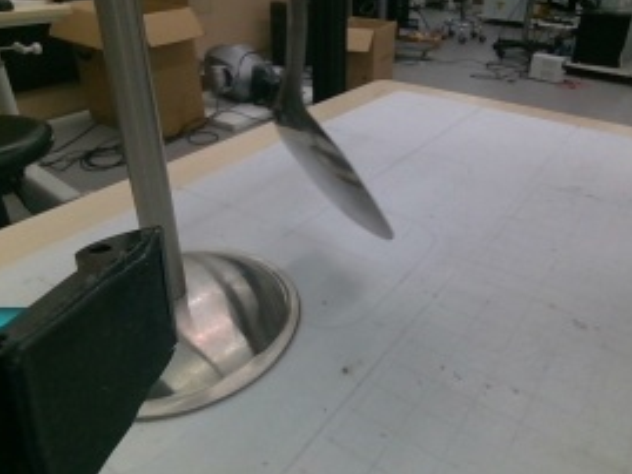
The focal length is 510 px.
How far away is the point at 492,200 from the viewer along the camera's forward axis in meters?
0.448

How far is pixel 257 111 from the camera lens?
8.309ft

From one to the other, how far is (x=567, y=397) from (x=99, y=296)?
247mm

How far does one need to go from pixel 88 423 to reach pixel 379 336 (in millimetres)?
235

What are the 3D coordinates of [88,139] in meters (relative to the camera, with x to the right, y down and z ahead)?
(-0.973, -0.422, 2.264)

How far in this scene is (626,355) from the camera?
27.5cm

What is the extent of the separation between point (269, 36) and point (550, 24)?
220.0 centimetres

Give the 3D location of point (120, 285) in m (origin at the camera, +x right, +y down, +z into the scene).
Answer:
(-0.029, 0.007, 0.079)

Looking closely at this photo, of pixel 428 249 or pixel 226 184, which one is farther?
pixel 226 184

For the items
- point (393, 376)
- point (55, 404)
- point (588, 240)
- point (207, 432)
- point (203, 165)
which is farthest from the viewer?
point (203, 165)

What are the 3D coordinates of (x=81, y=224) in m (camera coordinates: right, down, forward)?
(-0.189, -0.011, 0.429)

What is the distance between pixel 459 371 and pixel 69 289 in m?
0.233

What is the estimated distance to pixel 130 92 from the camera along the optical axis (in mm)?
240

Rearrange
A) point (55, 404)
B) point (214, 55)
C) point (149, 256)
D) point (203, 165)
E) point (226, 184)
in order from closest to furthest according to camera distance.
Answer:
1. point (55, 404)
2. point (149, 256)
3. point (226, 184)
4. point (203, 165)
5. point (214, 55)

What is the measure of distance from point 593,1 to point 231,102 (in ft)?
8.527

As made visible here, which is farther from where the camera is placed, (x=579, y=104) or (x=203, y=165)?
(x=579, y=104)

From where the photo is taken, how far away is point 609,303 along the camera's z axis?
1.035ft

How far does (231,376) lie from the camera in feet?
0.874

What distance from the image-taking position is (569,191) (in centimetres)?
46.2

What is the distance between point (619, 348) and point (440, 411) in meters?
0.120

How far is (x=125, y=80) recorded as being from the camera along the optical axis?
0.777 ft

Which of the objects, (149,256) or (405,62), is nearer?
(149,256)

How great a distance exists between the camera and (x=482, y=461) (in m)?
0.222
